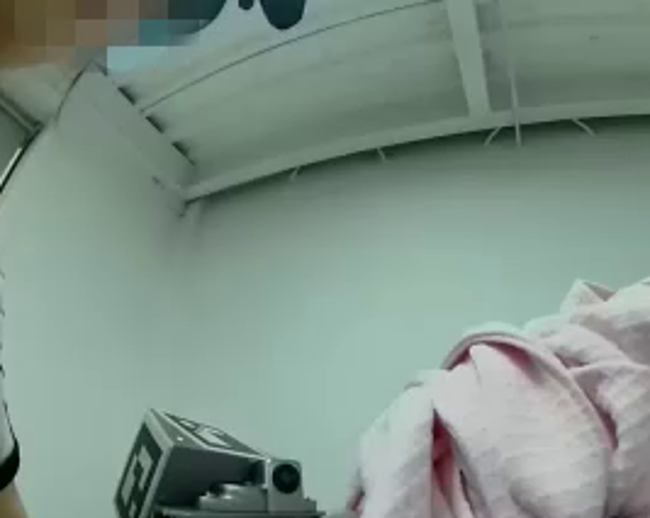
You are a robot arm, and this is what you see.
What's the camera depth reading for pixel (x=373, y=293)? Use metres.

Around 1.57 m

What's the camera depth reading for pixel (x=427, y=268)? Use metres.

Around 1.51 m

What's the camera depth reading for pixel (x=580, y=103)? Use metres.

Around 1.43 m

What's the camera depth reading for pixel (x=634, y=237)? Use metres.

Around 1.11 m

What's the camera depth reading for pixel (x=495, y=288)? Use metres.

Around 1.30 m

What's the camera depth reading for pixel (x=356, y=278)? Use metres.

Around 1.66 m

